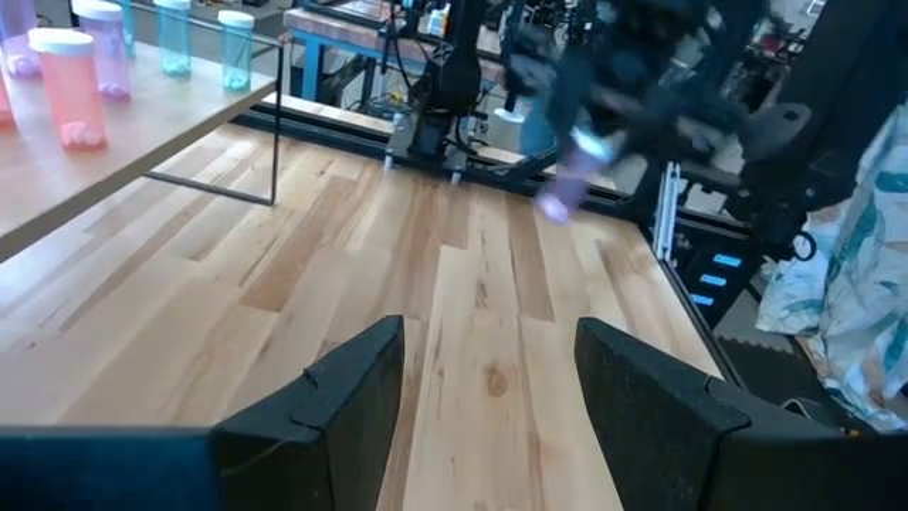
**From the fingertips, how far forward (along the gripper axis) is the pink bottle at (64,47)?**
About 17.2 centimetres.

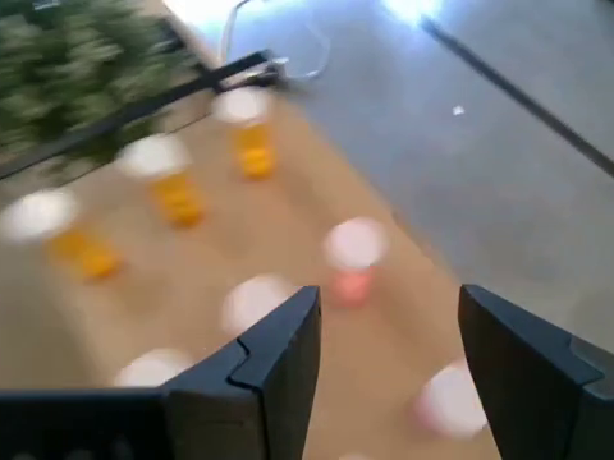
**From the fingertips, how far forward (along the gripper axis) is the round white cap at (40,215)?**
About 9.1 centimetres.

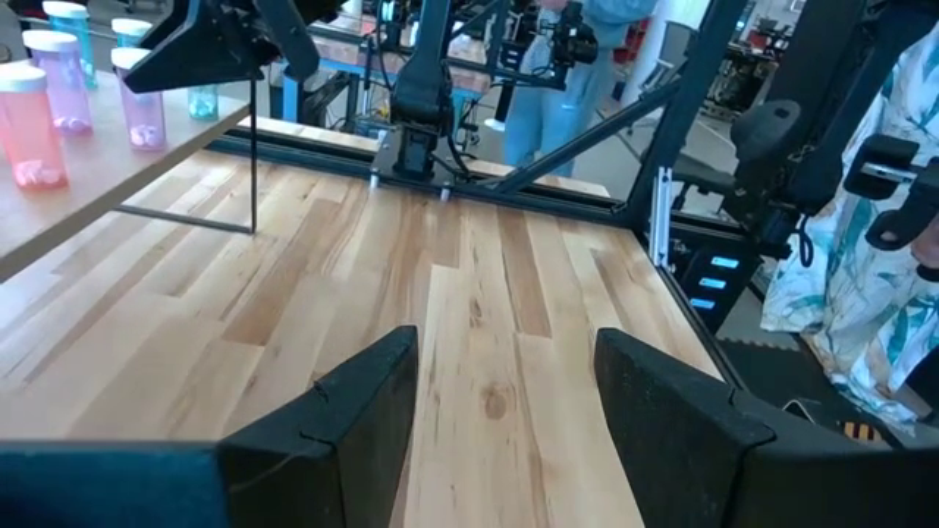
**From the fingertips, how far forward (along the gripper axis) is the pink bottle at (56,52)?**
About 23.9 centimetres.

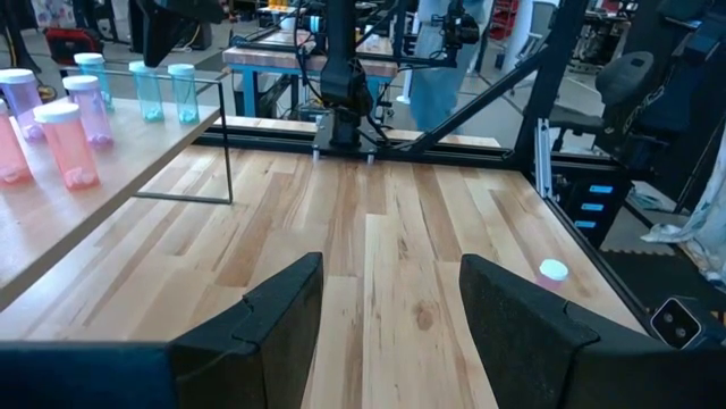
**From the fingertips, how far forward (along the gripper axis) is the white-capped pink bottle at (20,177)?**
About 18.5 centimetres.

